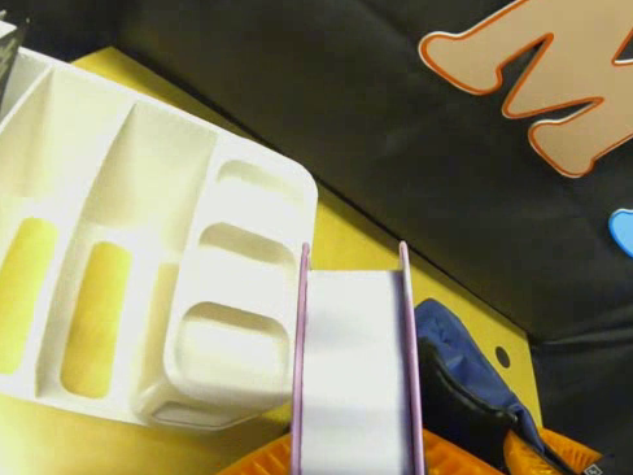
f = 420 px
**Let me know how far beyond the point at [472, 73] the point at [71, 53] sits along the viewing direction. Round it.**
Around 9 centimeters.

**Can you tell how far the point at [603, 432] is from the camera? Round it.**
Around 73 centimeters.

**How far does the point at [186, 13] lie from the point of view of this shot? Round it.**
Around 45 centimeters.

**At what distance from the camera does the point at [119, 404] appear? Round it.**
Around 31 centimeters.

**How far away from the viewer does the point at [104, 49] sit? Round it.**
Around 54 centimeters.

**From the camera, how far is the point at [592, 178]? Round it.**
Around 47 centimeters.

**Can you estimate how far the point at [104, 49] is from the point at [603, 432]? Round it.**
Around 138 centimeters.

